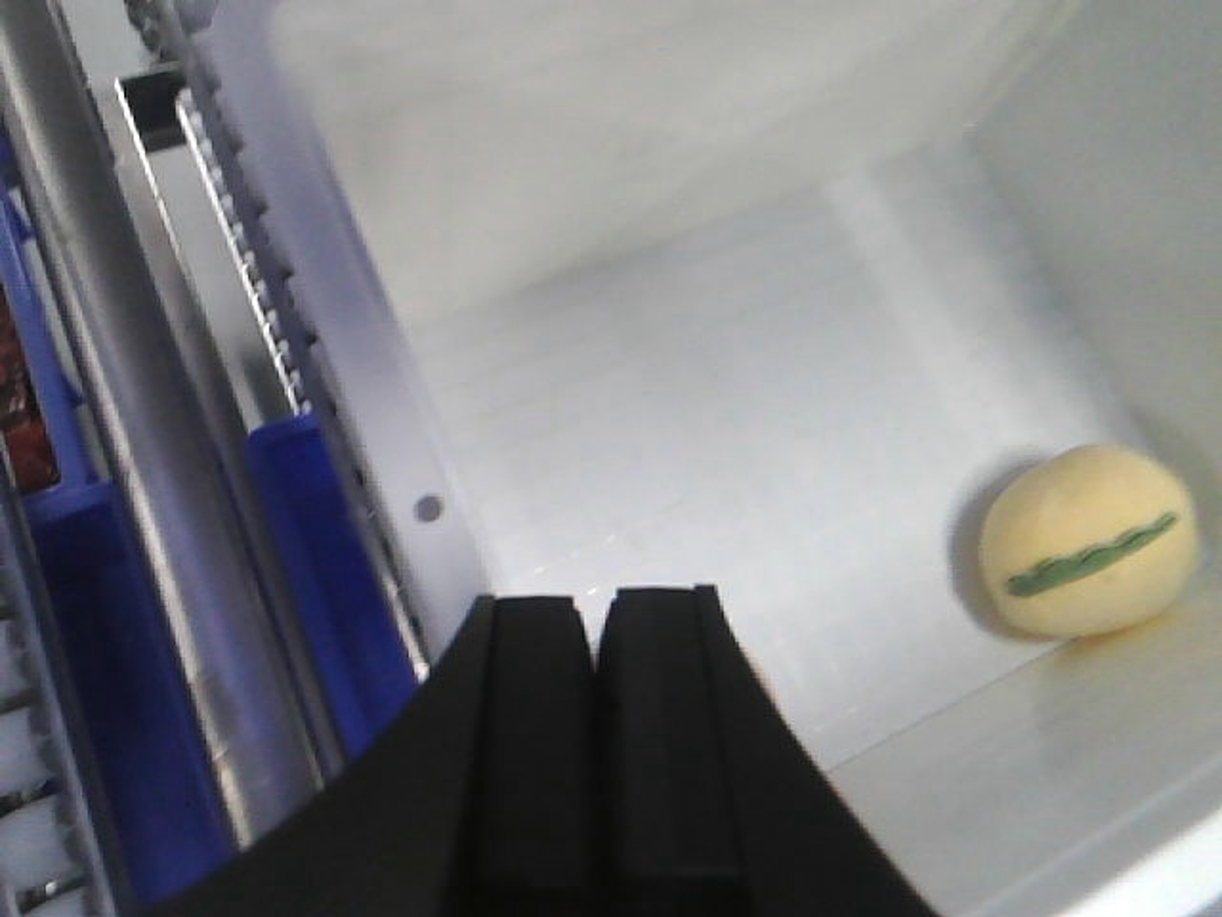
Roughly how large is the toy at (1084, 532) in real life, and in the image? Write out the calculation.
Real size ~ 7.7 cm
Edges: (1068, 451), (1105, 635)
Size in pixels = sqrt((1105 - 1068)**2 + (635 - 451)**2) = 188 px
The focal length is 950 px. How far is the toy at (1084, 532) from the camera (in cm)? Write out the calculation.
Depth = focal length * real size / size in pixels = 950 * 7.7 / 188 = 38.9 cm
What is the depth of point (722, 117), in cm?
38.9
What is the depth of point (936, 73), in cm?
43.7
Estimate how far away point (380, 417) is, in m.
0.222
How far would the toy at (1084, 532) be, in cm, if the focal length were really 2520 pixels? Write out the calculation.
Depth = focal length * real size / size in pixels = 2520 * 7.7 / 188 = 103.2 cm
